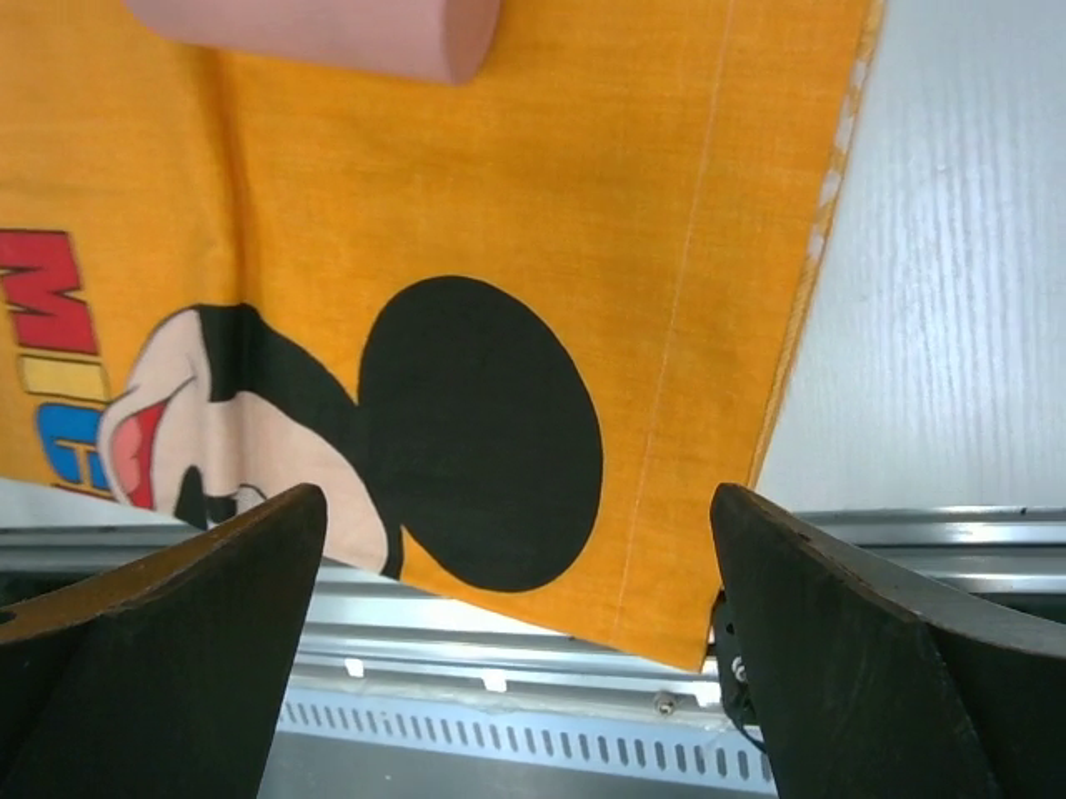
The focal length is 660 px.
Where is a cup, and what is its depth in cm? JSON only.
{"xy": [333, 30], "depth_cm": 23.9}
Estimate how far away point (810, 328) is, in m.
0.26
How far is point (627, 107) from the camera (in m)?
0.26
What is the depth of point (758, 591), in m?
0.12
